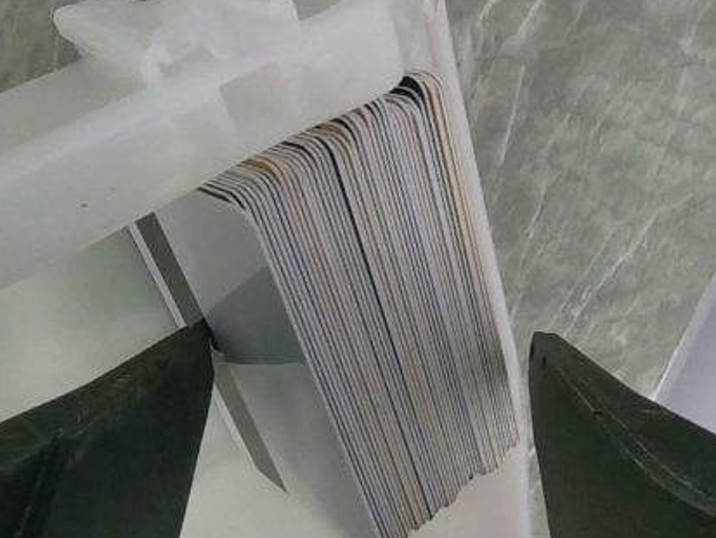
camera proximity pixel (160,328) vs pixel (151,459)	pixel (151,459)
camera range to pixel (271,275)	111 millimetres
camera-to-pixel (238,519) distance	188 millimetres
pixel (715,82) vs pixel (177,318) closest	pixel (177,318)
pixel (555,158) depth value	211 millimetres
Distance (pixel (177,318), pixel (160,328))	5 millimetres
